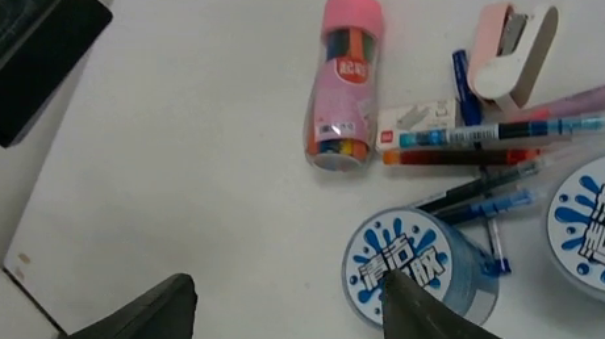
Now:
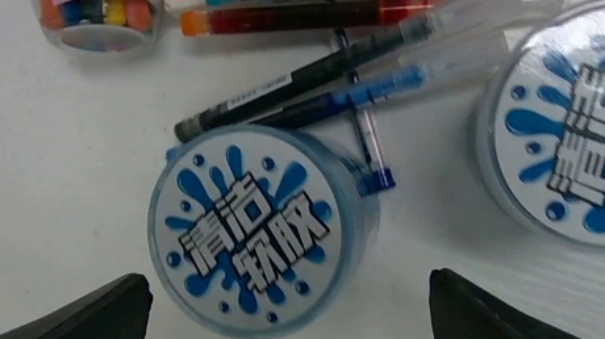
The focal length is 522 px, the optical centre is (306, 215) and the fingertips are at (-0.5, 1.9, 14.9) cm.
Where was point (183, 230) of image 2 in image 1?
[362, 263]
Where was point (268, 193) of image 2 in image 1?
[413, 245]
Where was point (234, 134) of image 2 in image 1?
[399, 211]
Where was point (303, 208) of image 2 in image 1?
[431, 256]
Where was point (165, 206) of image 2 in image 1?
[354, 249]
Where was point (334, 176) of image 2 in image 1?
[452, 240]
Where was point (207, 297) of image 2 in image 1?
[368, 304]
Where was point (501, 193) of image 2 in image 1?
[552, 258]
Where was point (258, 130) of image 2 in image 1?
[413, 210]
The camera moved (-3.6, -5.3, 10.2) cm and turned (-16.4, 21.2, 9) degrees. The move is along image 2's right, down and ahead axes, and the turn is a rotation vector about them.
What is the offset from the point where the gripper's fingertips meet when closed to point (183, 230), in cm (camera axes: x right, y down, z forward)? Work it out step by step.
Match in image 1: (362, 263)
Lens distortion: small
Corrected for the turn = (362, 263) rotated by (16.4, -21.2, -9) degrees = (159, 116)
Parallax in y = 116 - 230 = -114 px
Pixels from centre = 116 - 215 = -99 px
Depth = (focal length × move down - pixels from centre × move ahead) / parallax = (522 × (-5.3) - (-99) × 10.2) / (-114) = (-2766.6 - (-1009.8)) / (-114) = -1756.8 / (-114) = 15.4 cm
Right of the camera = (x - centre x) × depth / focal length = (183 - 306) × 15.4 / 522 = -3.6 cm
Down from the camera = (y - centre y) × depth / focal length = (230 - 215) × 15.4 / 522 = 0.4 cm
Offset = (right, down, depth) - fingertips = (-3.6, 0.4, 15.4) - (-0.5, 1.9, 14.9) = (-3.1, -1.5, 0.5) cm
Between the fingers? maybe
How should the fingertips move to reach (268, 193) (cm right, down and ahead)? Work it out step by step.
Match in image 1: (413, 245)
Lens distortion: small
Corrected for the turn = (413, 245) rotated by (16.4, -21.2, -9) degrees = (208, 91)
Parallax in y = 91 - 193 = -102 px
Pixels from centre = 91 - 215 = -124 px
Depth = (focal length × move down - pixels from centre × move ahead) / parallax = (522 × (-5.3) - (-124) × 10.2) / (-102) = (-2766.6 - (-1264.8)) / (-102) = -1501.8 / (-102) = 14.7 cm
Right of the camera = (x - centre x) × depth / focal length = (268 - 306) × 14.7 / 522 = -1.1 cm
Down from the camera = (y - centre y) × depth / focal length = (193 - 215) × 14.7 / 522 = -0.6 cm
Offset = (right, down, depth) - fingertips = (-1.1, -0.6, 14.7) - (-0.5, 1.9, 14.9) = (-0.6, -2.5, -0.2) cm
Between the fingers? no
